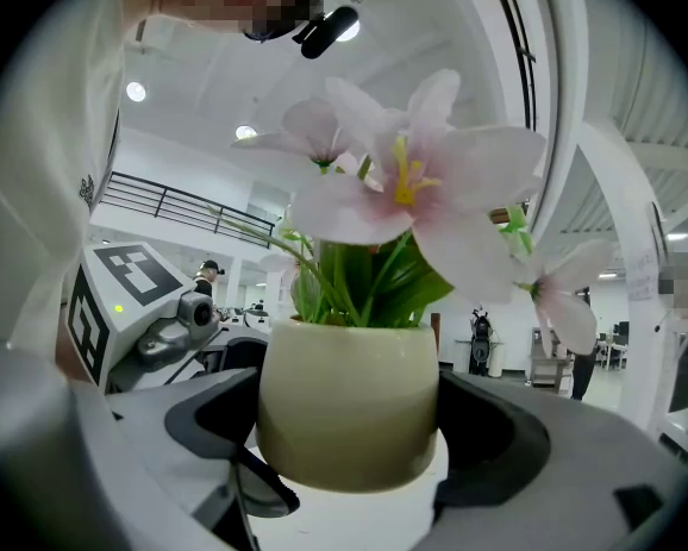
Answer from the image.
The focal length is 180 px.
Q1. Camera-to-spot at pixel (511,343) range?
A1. ~272 centimeters

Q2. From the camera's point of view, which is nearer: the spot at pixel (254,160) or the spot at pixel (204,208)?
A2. The spot at pixel (204,208)

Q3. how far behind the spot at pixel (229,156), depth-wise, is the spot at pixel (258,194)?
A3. ~139 centimeters

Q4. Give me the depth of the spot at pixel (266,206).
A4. ~562 centimeters

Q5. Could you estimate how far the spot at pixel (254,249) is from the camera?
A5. ~430 centimeters

